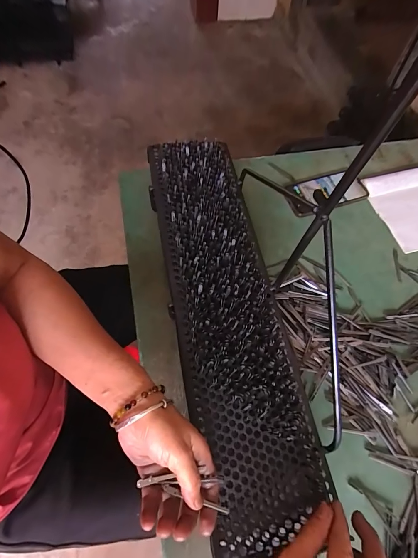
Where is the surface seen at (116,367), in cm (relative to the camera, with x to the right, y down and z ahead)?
(-9.2, 8.8, 28.6)

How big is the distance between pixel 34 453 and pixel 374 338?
49.8 cm

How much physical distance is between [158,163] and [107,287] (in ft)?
0.82

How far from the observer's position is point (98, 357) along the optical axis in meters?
0.29

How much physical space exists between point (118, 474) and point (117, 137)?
1598 millimetres

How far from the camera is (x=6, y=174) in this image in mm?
1456

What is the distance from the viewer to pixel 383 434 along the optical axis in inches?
15.66

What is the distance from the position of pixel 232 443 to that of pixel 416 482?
0.26 meters

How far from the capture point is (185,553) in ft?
1.08

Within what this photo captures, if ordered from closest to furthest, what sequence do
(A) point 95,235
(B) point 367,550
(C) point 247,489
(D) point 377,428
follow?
(B) point 367,550 → (C) point 247,489 → (D) point 377,428 → (A) point 95,235

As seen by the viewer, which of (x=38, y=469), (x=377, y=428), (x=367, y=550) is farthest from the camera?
(x=377, y=428)

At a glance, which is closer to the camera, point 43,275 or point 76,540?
point 43,275

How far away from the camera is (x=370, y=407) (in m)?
0.41

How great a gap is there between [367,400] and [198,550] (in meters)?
0.29

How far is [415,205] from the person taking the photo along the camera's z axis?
607mm

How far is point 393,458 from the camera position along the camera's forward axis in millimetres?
385

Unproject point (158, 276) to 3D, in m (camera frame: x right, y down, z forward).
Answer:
(-0.085, -0.003, 0.492)

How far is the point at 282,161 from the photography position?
0.65 m

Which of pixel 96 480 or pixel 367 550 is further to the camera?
pixel 96 480

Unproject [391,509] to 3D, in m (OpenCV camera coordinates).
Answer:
(0.230, 0.291, 0.357)

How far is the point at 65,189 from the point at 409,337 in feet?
4.74

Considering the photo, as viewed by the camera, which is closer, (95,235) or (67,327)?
(67,327)

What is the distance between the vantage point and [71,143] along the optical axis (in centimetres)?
171.5
